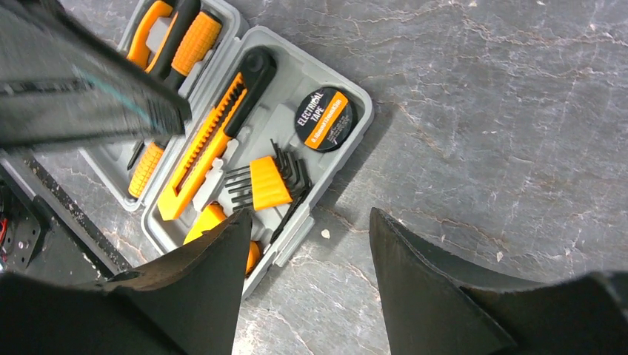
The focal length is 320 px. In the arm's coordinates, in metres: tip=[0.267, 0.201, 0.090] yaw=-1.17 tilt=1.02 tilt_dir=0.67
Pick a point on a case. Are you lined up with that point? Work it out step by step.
Case: pixel (304, 74)
Going straight down, the gripper lands at: (359, 211)
Error right in the image ≈ -0.037 m
Error up in the image ≈ 0.102 m
Image right, in the arm's axes = (cos(yaw), sin(yaw)) = (cos(-1.17), sin(-1.17)) = (0.390, -0.921)
Image up, in the arm's axes = (-sin(yaw), cos(yaw)) = (0.921, 0.390)
Move = error right × image right + error up × image up = -0.037 × (0.390, -0.921) + 0.102 × (0.921, 0.390) = (0.080, 0.074) m
Goal = tip + move = (0.267, 0.201) + (0.080, 0.074) = (0.347, 0.275) m
Length of the move = √(0.080² + 0.074²) = 0.109 m
Lined up (within 0.02 m)? 0.109 ≥ 0.02, so no
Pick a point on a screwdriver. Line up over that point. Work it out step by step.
Screwdriver: pixel (201, 35)
Going straight down, the gripper lands at: (359, 211)
Error right in the image ≈ -0.122 m
Error up in the image ≈ 0.144 m
Image right, in the arm's axes = (cos(yaw), sin(yaw)) = (cos(-1.17), sin(-1.17)) = (0.390, -0.921)
Image up, in the arm's axes = (-sin(yaw), cos(yaw)) = (0.921, 0.390)
Move = error right × image right + error up × image up = -0.122 × (0.390, -0.921) + 0.144 × (0.921, 0.390) = (0.085, 0.169) m
Goal = tip + move = (0.267, 0.201) + (0.085, 0.169) = (0.352, 0.370) m
Length of the move = √(0.085² + 0.169²) = 0.189 m
Lined up to begin with (within 0.02 m)? 0.189 ≥ 0.02, so no
